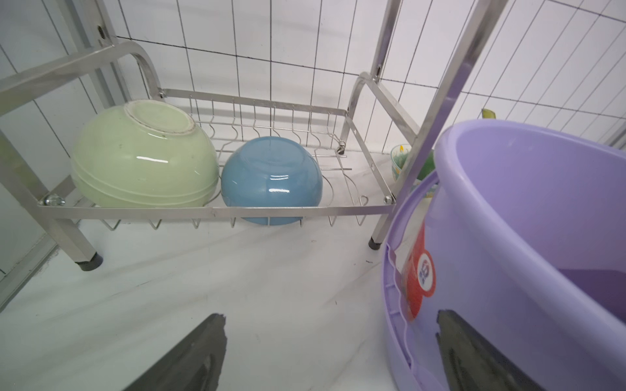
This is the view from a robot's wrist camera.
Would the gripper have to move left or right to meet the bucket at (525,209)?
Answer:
right
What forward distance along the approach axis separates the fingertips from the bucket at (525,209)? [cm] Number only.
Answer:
9.9
